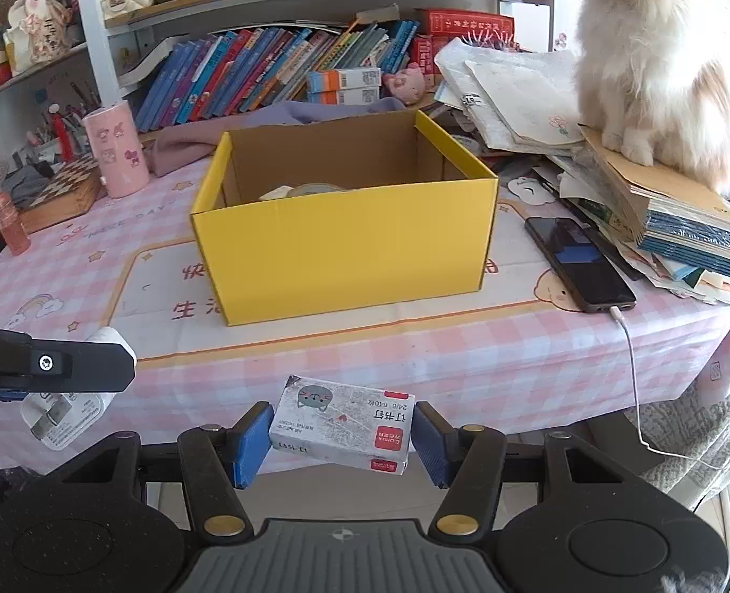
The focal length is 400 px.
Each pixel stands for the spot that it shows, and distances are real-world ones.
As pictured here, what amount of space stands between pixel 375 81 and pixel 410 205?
0.57 m

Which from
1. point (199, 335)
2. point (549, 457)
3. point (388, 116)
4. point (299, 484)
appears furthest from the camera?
point (299, 484)

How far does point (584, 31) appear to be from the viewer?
0.35 m

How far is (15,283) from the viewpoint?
1.377 feet

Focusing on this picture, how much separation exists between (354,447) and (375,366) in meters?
0.19

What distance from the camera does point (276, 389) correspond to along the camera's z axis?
31.0cm

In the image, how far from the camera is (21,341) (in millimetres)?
81

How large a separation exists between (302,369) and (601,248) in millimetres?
375

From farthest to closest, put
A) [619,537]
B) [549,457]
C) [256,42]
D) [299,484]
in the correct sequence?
[299,484] > [256,42] > [549,457] > [619,537]

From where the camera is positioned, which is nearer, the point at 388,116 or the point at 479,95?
the point at 388,116

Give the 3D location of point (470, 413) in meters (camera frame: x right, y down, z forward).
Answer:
(0.105, 0.113, 0.367)

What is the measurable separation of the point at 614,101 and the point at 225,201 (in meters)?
0.50

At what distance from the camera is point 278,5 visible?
2.413 ft

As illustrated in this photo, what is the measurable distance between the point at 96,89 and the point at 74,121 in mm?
105

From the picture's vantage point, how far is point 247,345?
328 millimetres

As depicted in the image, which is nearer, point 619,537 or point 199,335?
point 619,537

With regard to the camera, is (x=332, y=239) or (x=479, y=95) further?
(x=479, y=95)

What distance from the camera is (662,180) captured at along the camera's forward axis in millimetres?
359

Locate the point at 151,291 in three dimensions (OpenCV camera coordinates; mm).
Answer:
(-231, -8, 387)

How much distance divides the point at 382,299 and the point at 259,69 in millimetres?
654

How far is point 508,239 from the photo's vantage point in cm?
44.1

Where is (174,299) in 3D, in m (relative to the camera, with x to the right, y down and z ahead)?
(-0.196, 0.001, 0.376)

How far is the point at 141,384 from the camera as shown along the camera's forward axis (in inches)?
11.68
